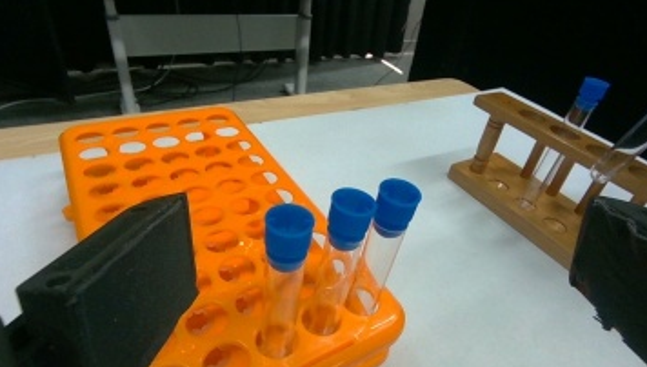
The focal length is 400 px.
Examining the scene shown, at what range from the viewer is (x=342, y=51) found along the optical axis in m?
2.439

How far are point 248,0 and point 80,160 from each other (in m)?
1.961

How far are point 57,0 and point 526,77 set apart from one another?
74.20 inches

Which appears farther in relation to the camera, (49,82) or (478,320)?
(49,82)

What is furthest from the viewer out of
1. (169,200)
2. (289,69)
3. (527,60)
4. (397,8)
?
(397,8)

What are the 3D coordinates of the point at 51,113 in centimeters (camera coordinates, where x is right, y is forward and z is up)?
(-107.5, 162.6, 27.6)

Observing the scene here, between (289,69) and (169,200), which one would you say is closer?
(169,200)

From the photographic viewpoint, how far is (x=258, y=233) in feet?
0.744

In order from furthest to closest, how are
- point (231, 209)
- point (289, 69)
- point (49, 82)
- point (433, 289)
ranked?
point (289, 69)
point (49, 82)
point (433, 289)
point (231, 209)

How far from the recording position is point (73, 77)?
191.0 cm

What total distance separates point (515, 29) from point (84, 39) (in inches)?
71.71

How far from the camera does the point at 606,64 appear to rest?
0.934 m

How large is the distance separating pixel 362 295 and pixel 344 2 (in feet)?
7.710

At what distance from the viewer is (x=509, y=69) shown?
120.3 centimetres

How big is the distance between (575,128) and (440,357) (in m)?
0.197

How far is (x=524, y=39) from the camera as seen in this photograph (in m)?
1.133

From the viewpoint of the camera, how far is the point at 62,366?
56 mm

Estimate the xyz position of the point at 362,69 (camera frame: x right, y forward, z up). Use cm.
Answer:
(23.8, 238.4, 68.2)

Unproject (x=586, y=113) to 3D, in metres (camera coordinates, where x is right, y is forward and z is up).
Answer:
(0.187, 0.271, 0.050)

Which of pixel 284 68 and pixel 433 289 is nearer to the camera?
pixel 433 289

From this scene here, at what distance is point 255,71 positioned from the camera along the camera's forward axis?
2.183m

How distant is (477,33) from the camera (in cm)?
128.8

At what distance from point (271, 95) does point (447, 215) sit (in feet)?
5.712
